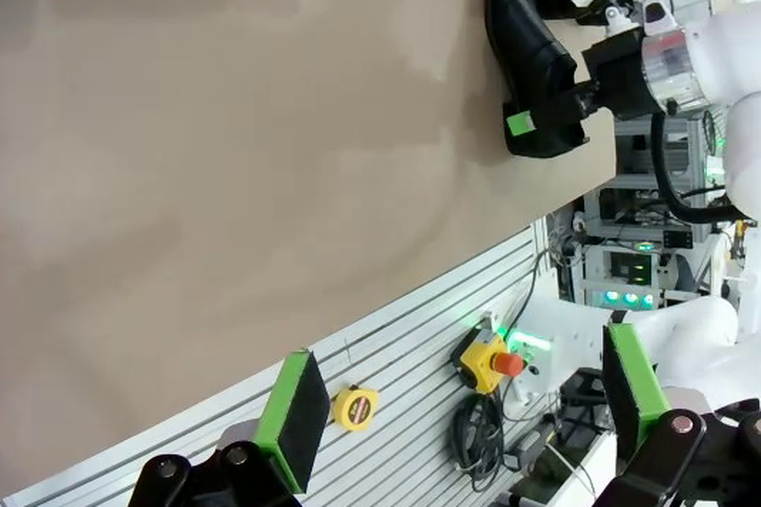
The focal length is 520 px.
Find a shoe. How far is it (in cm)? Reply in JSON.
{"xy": [536, 64], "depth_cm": 60.8}
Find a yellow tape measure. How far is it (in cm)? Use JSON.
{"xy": [356, 403], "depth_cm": 64.6}
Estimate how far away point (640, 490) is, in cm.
8.3
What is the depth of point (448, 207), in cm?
59.1
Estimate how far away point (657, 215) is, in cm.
270.2
